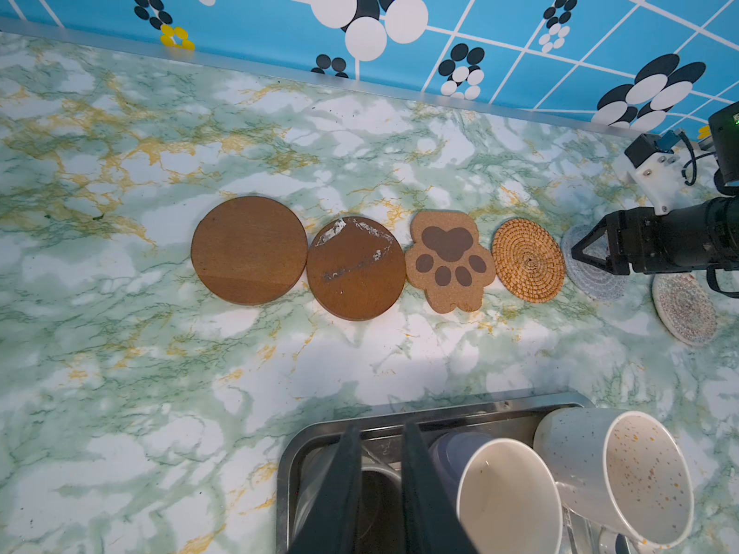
**What is the remaining forward travel for the fingers to reach the round brown wooden disc at pixel (355, 254)? Tell me briefly.**
Roughly 24.7 centimeters ahead of the tips.

**What is the remaining forward travel for the fingers to reach the rattan coaster at pixel (529, 260)? Tell me briefly.**
Roughly 29.9 centimeters ahead of the tips.

**What is the remaining forward travel for the fingers to reach the rectangular silvery metal tray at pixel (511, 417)? Tell me briefly.**
Roughly 16.5 centimeters ahead of the tips.

**What is the remaining forward travel for the fingers to reach the plain brown disc at pixel (250, 239)? Tell me briefly.**
Roughly 23.5 centimeters ahead of the tips.

**What is the remaining forward travel for the fingers to reach the paw-print coaster at pixel (449, 262)? Tell me briefly.**
Roughly 27.1 centimeters ahead of the tips.

**How far do I need to slide sideways to line up with the rectangular silvery metal tray? Tell me briefly.**
Something like 14.3 centimeters right.

